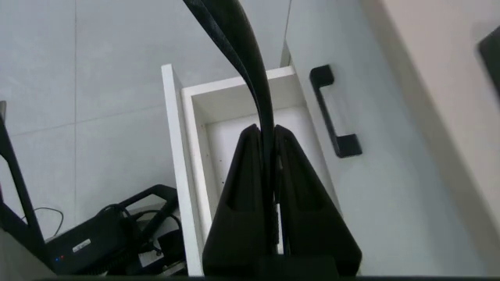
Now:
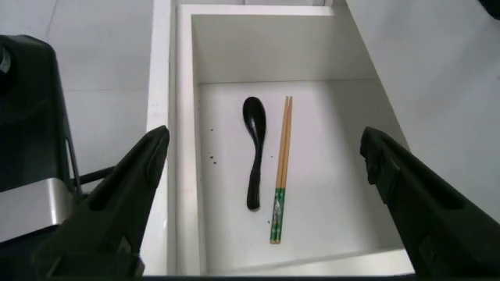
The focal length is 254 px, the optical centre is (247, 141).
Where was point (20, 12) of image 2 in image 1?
[47, 49]
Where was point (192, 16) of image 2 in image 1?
[192, 96]
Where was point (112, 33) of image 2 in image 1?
[125, 56]
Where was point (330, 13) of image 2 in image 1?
[292, 72]
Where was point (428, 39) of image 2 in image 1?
hidden
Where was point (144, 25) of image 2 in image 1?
[151, 42]
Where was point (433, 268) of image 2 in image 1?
on the gripper
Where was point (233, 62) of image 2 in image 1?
[227, 110]
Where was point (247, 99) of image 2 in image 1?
[242, 134]
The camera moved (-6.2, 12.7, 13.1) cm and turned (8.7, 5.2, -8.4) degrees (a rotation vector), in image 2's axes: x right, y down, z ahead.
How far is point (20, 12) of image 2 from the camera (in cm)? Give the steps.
In image 1: (47, 49)
Lens distortion: small
Without the rotation = (47, 49) rotated by (-8.7, -5.2, 8.4) degrees = (33, 55)
Parallax in y = 55 - 12 = 43 px
Pixels from centre = 55 - 141 = -86 px
Depth = (focal length * move down - pixels from centre * move ahead) / parallax = (254 * 12.7 - (-86) * 13.1) / 43 = (3225.8 - (-1126.6)) / 43 = 4352.4 / 43 = 101.2 cm
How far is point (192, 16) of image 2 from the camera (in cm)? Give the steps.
In image 1: (192, 96)
Lens distortion: small
Without the rotation = (192, 96) rotated by (-8.7, -5.2, 8.4) degrees = (173, 125)
Parallax in y = 125 - 16 = 109 px
Pixels from centre = 125 - 141 = -16 px
Depth = (focal length * move down - pixels from centre * move ahead) / parallax = (254 * 12.7 - (-16) * 13.1) / 109 = (3225.8 - (-209.6)) / 109 = 3435.4 / 109 = 31.5 cm
